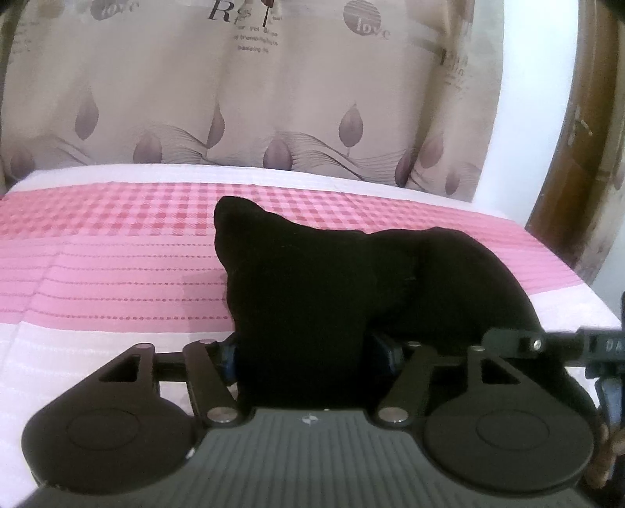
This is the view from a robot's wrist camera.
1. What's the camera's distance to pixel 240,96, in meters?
0.436
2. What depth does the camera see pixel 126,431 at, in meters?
0.046
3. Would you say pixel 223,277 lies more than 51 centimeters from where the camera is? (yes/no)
no
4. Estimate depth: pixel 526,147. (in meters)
0.673
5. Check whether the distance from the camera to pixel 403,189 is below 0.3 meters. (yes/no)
no
